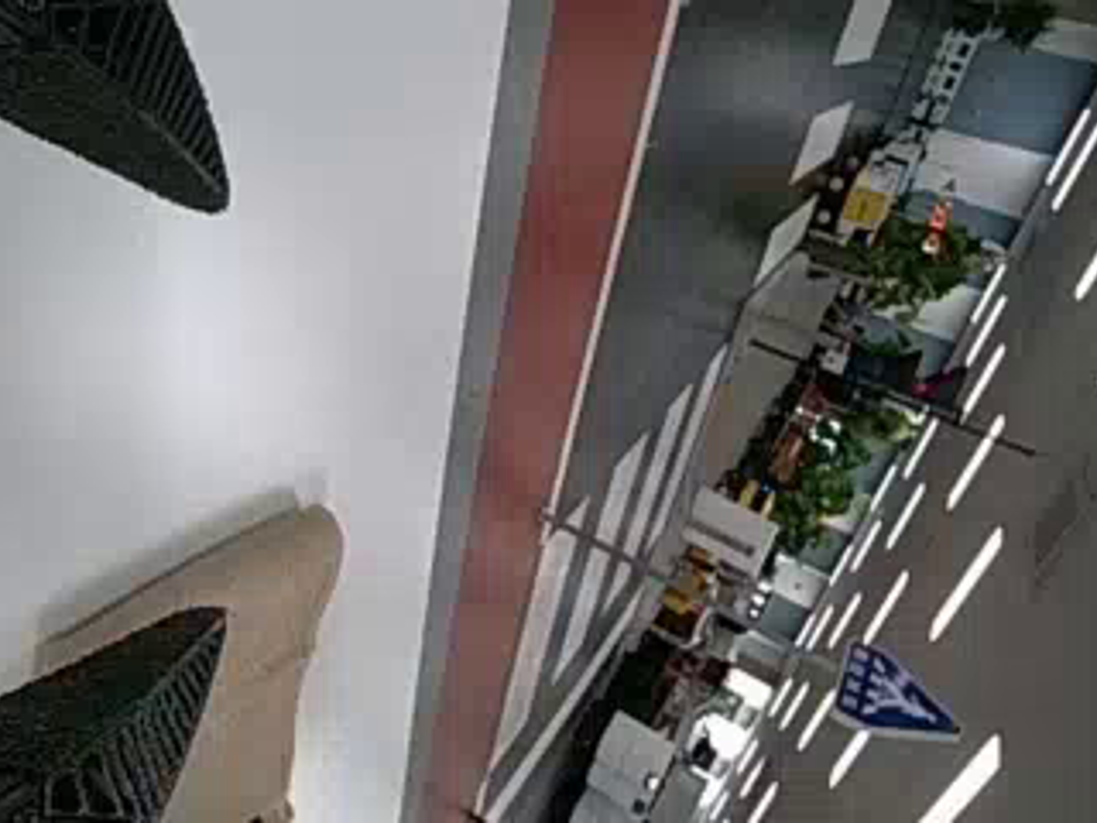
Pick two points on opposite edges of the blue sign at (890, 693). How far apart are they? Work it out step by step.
True size: about 41.3 cm
Edge pixels: (840, 681), (940, 706)
Size in the image = sqrt((940 - 840)^2 + (706 - 681)^2) = 103 px
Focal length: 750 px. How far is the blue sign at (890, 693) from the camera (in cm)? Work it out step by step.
Distance = focal length * true size / size in the image = 750 * 41.3 / 103 = 300.7 cm
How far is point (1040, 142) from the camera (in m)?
12.863
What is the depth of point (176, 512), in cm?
39.2
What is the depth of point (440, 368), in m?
0.551
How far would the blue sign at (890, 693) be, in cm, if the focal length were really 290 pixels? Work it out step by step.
Distance = focal length * true size / size in the image = 290 * 41.3 / 103 = 116.3 cm
